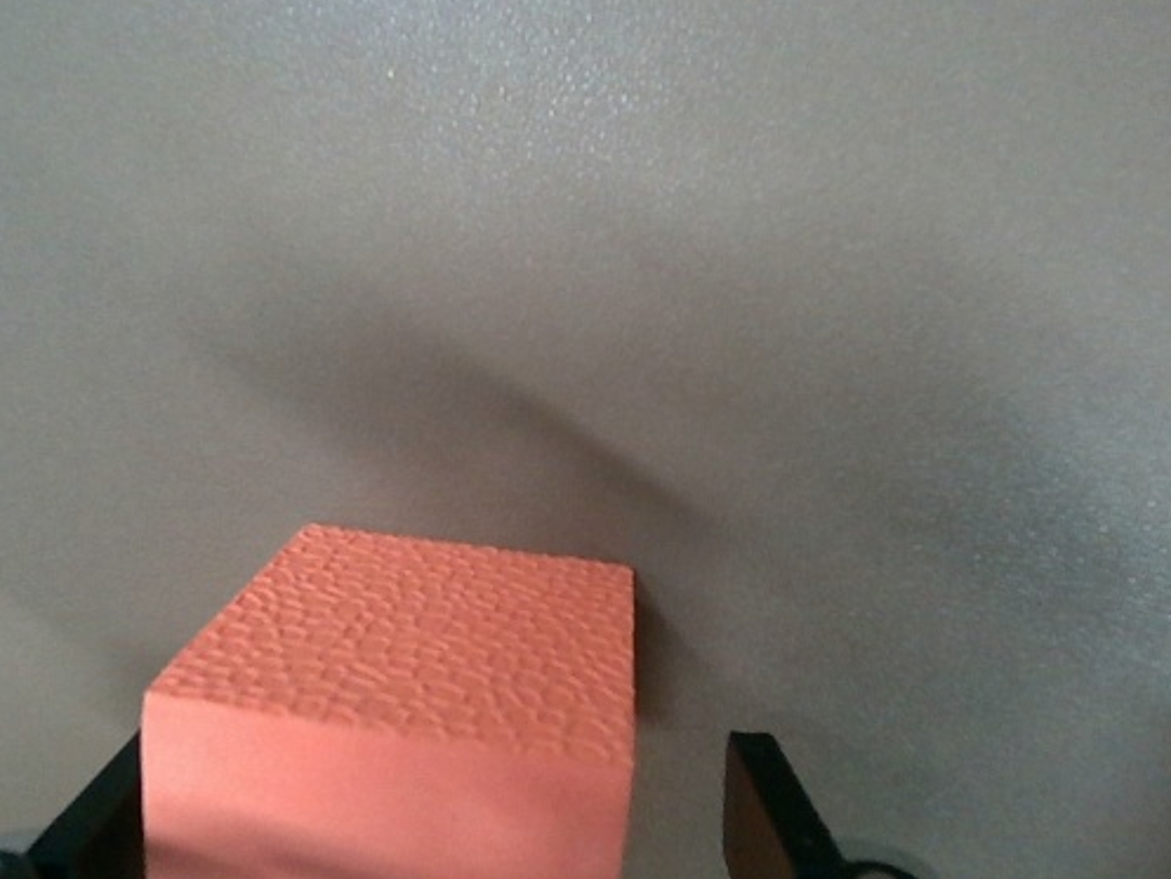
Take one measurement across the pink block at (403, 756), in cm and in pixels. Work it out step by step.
Real span ≈ 6.1 cm
Edge pixels: (144, 756), (632, 756)
Span in pixels = 632 − 144 = 488 px
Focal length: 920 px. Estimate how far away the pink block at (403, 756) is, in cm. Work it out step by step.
Depth = focal length × real span ÷ span in pixels = 920 × 6.1 ÷ 488 = 11.5 cm
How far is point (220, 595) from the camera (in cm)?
17.5
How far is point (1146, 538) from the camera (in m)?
0.153
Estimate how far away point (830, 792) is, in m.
0.171
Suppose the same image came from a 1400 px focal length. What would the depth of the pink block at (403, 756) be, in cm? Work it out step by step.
Depth = focal length × real span ÷ span in pixels = 1400 × 6.1 ÷ 488 = 17.5 cm
